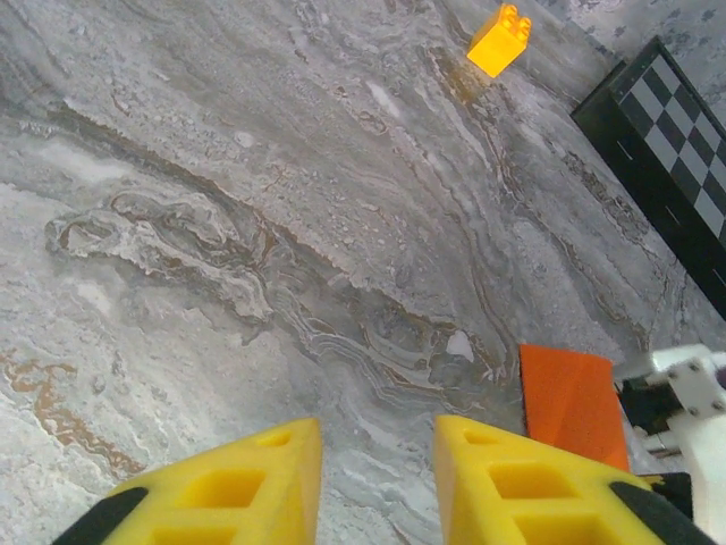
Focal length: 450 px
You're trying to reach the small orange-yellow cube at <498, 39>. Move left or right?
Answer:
Right.
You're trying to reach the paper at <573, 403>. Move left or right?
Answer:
Right.
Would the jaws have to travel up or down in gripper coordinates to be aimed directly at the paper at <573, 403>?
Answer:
Down.
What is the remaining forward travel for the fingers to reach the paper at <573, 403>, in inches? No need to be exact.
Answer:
About 7 inches.
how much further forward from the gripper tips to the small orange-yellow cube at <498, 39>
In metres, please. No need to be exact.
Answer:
About 0.34 metres.
